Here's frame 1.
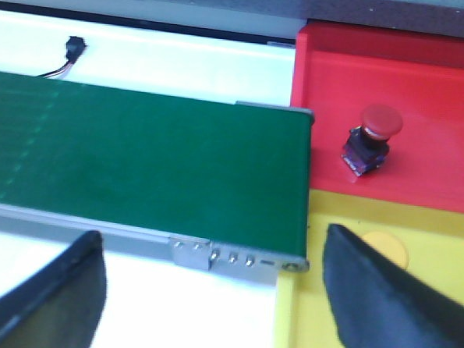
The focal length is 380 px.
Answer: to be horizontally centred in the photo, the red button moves left.
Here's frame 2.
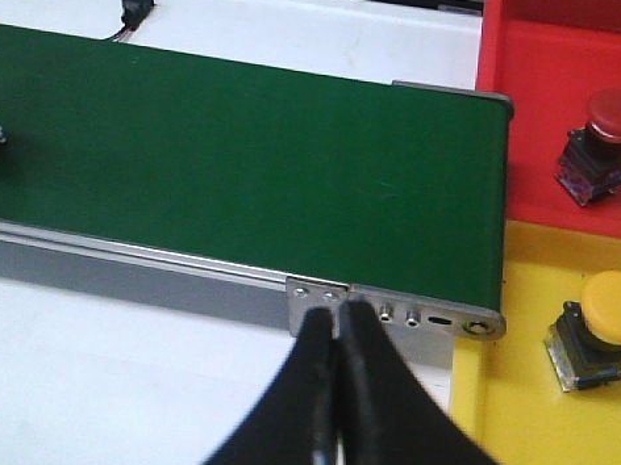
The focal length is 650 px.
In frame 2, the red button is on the right.
